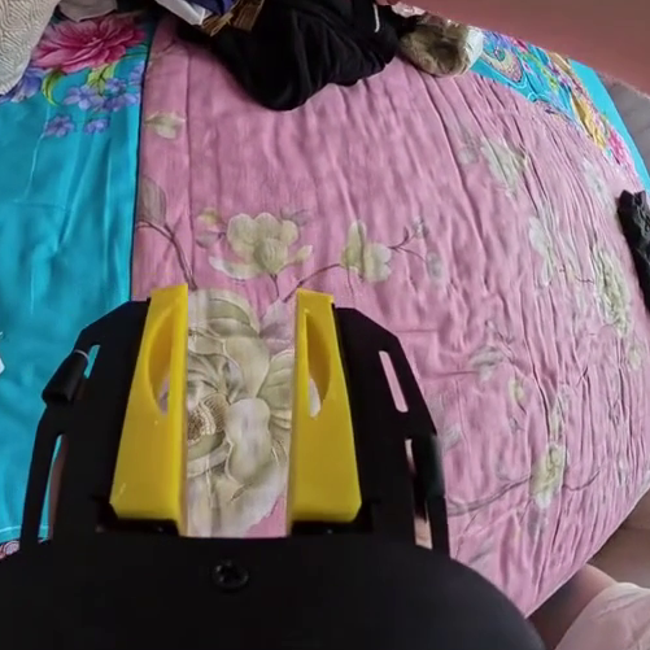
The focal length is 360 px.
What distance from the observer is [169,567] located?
4.7cm

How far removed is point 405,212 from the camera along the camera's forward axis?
0.380m

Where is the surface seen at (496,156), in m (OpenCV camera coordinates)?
(0.280, -0.252, 0.511)

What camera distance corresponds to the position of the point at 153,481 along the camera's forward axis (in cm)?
6.2

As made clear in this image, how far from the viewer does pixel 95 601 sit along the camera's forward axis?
0.127 feet

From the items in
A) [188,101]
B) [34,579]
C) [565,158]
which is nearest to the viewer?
[34,579]

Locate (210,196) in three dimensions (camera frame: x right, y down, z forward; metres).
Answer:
(-0.095, -0.110, 0.288)

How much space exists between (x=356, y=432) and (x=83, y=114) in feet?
1.162

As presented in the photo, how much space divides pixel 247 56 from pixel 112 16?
0.644 ft

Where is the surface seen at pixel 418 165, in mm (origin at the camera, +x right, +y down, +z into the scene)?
(119, -187, 413)

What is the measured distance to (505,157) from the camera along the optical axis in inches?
20.78

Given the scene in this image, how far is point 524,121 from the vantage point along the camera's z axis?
618 mm

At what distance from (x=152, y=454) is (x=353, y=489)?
41mm

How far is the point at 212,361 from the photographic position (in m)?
0.264

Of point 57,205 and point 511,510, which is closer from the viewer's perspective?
point 57,205

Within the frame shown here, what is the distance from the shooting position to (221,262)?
0.282 meters

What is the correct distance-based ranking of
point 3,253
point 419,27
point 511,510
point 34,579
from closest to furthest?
point 34,579
point 3,253
point 511,510
point 419,27

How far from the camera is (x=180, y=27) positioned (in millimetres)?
304

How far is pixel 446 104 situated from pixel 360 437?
1.897ft

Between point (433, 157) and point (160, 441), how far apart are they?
0.468 m

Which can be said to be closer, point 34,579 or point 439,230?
point 34,579

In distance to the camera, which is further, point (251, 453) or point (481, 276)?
point (481, 276)

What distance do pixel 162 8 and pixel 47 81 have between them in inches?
7.49
